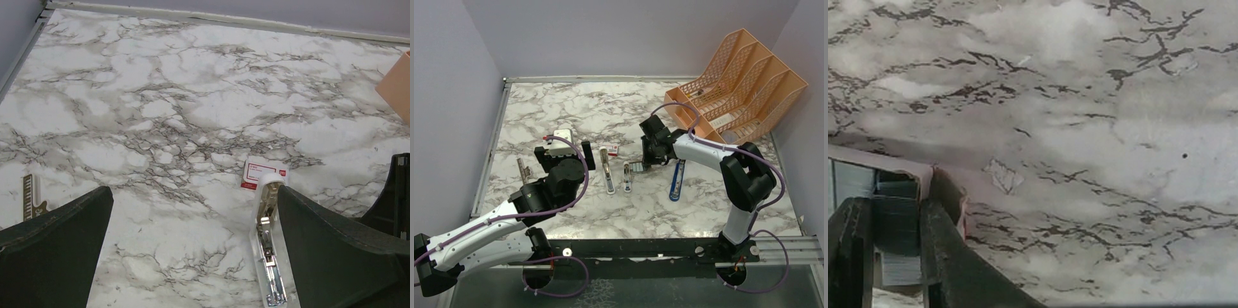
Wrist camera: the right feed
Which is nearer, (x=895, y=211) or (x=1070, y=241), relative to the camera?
(x=895, y=211)

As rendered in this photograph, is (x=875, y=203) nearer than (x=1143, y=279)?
Yes

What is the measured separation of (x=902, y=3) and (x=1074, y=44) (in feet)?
0.151

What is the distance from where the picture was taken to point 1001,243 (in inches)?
6.80

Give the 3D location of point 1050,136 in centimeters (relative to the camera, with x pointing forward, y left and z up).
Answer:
(15.7, -0.4, 0.5)

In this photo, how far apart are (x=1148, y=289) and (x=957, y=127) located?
7.7 centimetres

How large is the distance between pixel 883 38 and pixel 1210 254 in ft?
0.368

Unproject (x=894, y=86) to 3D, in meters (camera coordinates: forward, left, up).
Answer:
(0.151, 0.039, 0.019)

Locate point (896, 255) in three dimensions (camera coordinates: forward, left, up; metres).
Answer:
(0.149, 0.038, -0.028)

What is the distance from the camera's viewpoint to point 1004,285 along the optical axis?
0.290 feet

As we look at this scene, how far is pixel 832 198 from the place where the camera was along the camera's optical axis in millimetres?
155

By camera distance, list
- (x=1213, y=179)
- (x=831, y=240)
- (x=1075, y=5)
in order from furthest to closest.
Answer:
(x=1213, y=179) > (x=1075, y=5) > (x=831, y=240)

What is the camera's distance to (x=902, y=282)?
0.158 meters

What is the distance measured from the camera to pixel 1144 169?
0.528 feet

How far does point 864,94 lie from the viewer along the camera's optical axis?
0.498ft

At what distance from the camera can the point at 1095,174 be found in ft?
0.531

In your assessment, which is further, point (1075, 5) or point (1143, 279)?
point (1143, 279)

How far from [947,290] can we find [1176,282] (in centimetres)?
11.0

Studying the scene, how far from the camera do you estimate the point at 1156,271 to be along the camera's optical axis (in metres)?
0.176

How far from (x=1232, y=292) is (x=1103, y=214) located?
0.046 metres

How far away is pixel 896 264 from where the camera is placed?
0.500 feet

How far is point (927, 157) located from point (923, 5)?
0.146ft

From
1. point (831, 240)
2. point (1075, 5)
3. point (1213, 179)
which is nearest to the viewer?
point (831, 240)
